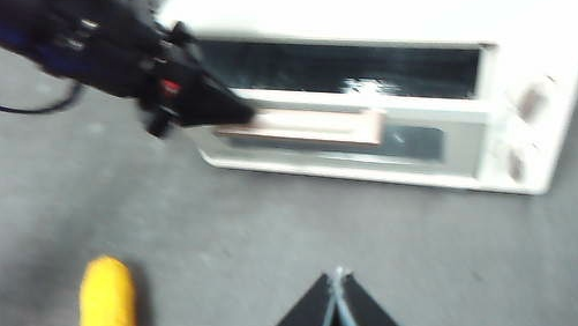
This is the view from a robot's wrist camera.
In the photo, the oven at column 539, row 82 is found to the right of the gripper.
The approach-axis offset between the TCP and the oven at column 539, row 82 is 0.305m.
